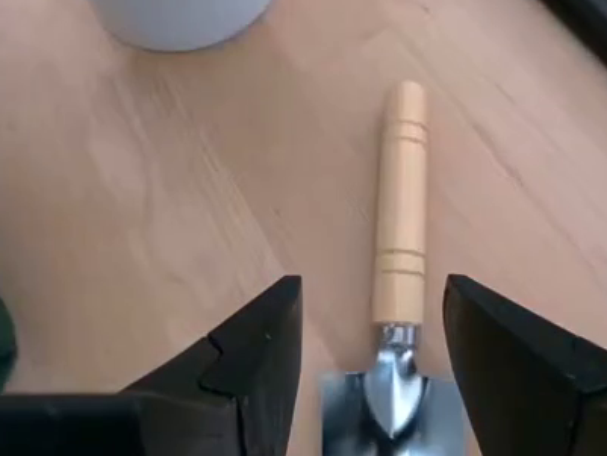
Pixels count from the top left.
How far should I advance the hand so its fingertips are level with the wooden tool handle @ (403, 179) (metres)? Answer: 0.080
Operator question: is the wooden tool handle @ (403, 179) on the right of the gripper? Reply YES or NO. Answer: YES.
